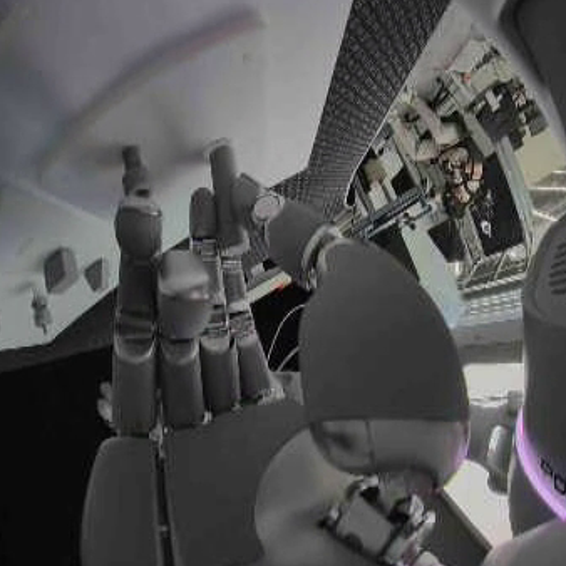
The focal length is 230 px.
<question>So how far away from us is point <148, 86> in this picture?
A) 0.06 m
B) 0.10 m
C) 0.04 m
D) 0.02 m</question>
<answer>A) 0.06 m</answer>
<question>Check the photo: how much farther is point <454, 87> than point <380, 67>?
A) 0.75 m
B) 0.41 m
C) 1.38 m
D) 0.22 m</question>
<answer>C) 1.38 m</answer>
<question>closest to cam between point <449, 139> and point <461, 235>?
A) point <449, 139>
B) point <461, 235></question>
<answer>A) point <449, 139></answer>
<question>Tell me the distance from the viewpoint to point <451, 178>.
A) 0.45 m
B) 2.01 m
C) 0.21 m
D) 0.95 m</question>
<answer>B) 2.01 m</answer>
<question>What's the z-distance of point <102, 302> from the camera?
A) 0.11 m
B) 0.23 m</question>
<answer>B) 0.23 m</answer>
